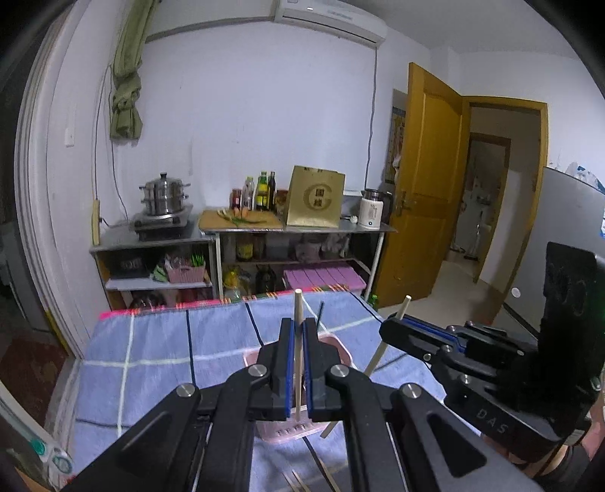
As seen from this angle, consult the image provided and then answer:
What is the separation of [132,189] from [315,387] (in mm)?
1711

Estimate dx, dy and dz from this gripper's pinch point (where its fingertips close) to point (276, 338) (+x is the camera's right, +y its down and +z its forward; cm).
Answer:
(-5.5, 13.8, 39.4)

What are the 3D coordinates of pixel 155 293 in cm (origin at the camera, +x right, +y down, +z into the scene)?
(-91.2, 18.1, 125.5)

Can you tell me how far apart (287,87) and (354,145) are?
661 millimetres

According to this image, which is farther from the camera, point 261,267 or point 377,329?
point 261,267

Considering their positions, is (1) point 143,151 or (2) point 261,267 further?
(2) point 261,267

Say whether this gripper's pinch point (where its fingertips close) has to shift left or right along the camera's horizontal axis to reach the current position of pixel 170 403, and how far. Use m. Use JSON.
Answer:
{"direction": "left", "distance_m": 0.042}

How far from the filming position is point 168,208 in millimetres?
1101

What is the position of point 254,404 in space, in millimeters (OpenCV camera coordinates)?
(-16, 48, 68)

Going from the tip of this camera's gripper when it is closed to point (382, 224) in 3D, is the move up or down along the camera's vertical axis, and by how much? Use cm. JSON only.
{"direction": "up", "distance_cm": 30.0}

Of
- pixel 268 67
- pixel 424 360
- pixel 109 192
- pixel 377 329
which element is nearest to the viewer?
pixel 424 360

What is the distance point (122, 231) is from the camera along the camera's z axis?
3.485 ft

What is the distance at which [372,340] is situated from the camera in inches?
21.32

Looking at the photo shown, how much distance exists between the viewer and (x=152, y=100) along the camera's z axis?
99.6cm

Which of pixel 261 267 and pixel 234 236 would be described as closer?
pixel 234 236

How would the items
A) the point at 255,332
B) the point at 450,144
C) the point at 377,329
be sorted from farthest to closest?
1. the point at 450,144
2. the point at 377,329
3. the point at 255,332

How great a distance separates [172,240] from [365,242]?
1321mm

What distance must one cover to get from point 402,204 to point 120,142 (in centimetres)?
199.7

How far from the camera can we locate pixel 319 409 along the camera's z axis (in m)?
0.067

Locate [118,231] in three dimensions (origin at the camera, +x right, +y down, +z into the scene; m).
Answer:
(-1.075, -0.194, 1.051)

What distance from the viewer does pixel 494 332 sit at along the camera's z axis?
132 millimetres

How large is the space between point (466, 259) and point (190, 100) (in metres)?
4.296

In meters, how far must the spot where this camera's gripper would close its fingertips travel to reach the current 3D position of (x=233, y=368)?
0.372

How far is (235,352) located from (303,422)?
0.231m

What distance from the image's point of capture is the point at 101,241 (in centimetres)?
93.2

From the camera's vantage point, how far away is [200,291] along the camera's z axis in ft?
4.251

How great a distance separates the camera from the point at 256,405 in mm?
68
